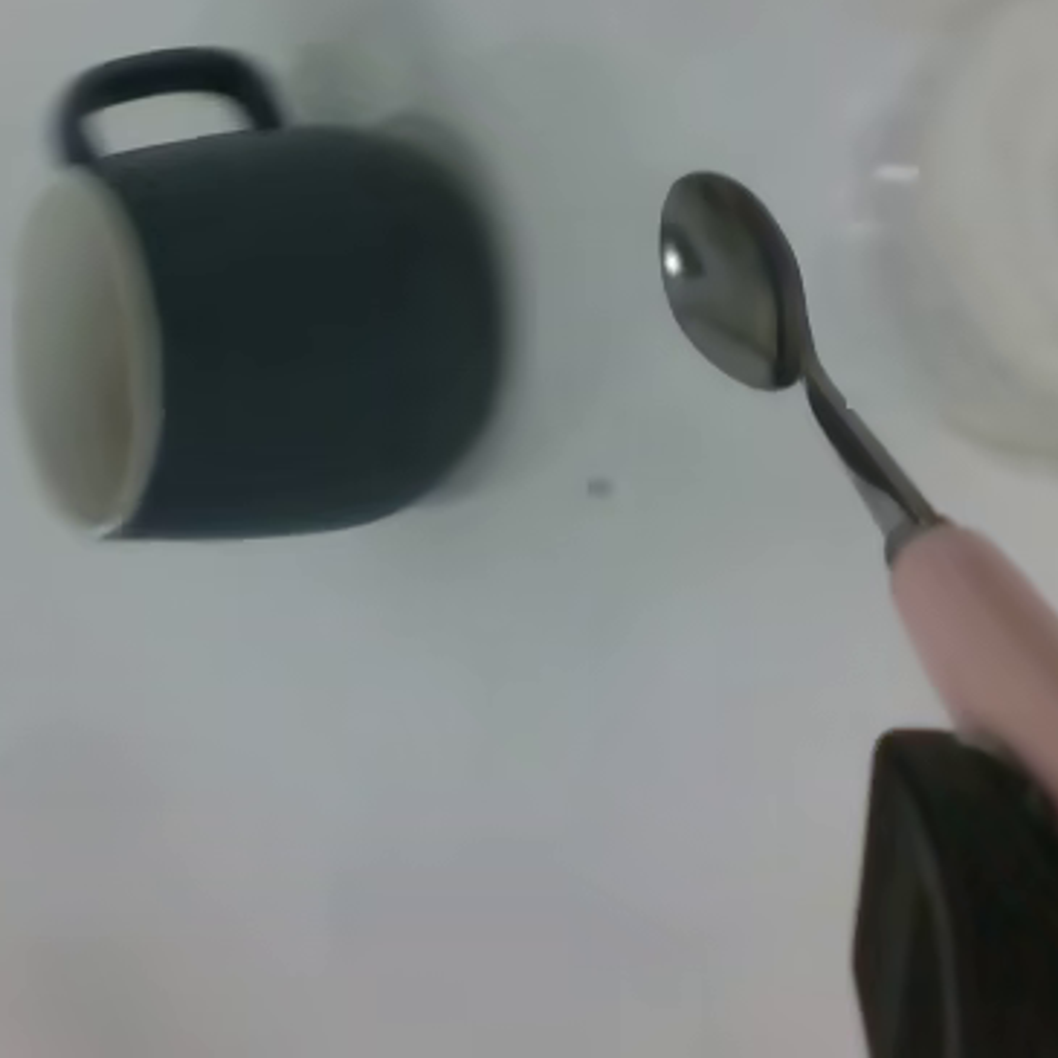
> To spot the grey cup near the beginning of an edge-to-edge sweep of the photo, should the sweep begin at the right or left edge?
left
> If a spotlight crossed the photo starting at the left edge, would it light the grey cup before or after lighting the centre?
before
